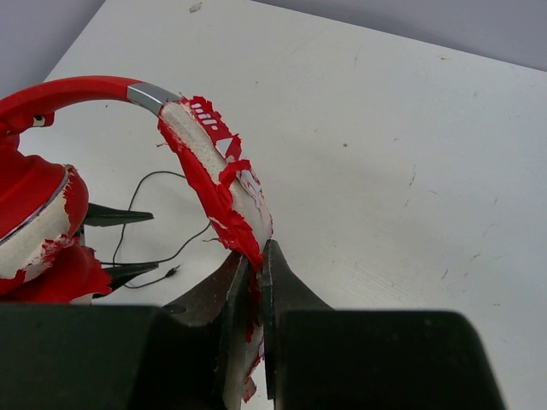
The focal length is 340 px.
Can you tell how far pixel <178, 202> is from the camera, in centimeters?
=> 56.2 cm
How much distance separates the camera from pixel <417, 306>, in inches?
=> 16.5 in
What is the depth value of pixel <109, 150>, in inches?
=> 25.3 in
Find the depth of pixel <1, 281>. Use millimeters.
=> 146 mm
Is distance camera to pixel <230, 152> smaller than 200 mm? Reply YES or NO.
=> YES
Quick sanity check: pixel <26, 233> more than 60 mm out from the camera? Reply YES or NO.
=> YES
